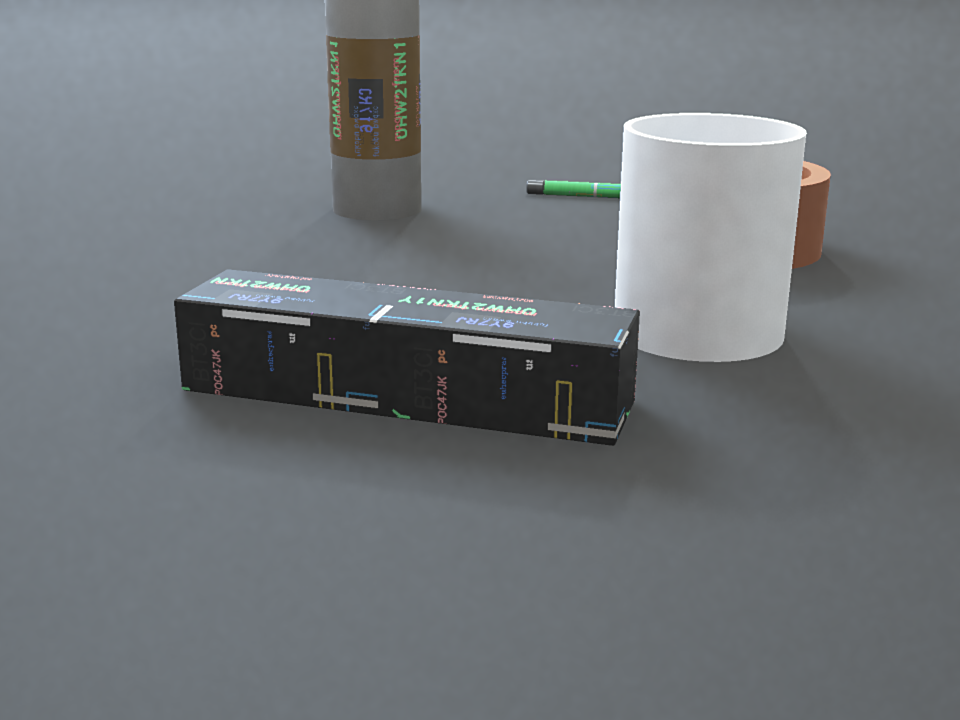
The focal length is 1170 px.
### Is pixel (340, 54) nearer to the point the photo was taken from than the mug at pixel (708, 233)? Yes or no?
no

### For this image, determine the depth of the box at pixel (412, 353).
18.0 inches

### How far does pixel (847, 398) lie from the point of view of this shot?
19.4 inches

